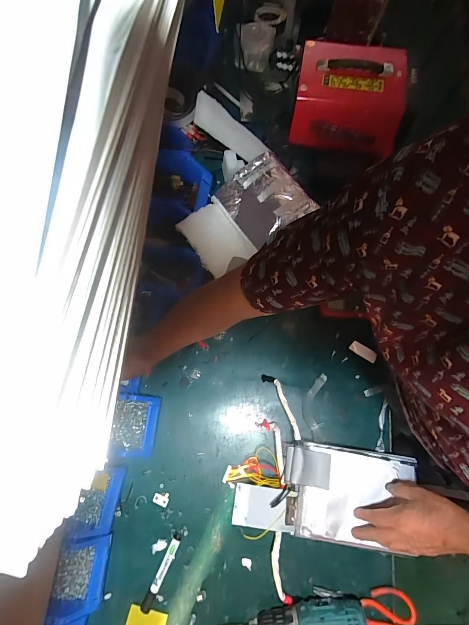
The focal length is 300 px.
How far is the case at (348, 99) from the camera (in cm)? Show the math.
Edge pixels: (297, 88), (406, 104)
Real size parallel to the image plane ~ 29.8 cm
Size in the image = sqrt((406 - 297)**2 + (104 - 88)**2) = 110 px
Distance from the camera = focal length * real size / size in the image = 300 * 29.8 / 110 = 81.3 cm
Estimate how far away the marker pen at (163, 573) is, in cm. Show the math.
Edge pixels: (179, 533), (143, 613)
Real size parallel to the image plane ~ 16.8 cm
Size in the image = sqrt((179 - 143)**2 + (613 - 533)**2) = 88 px
Distance from the camera = focal length * real size / size in the image = 300 * 16.8 / 88 = 57.3 cm
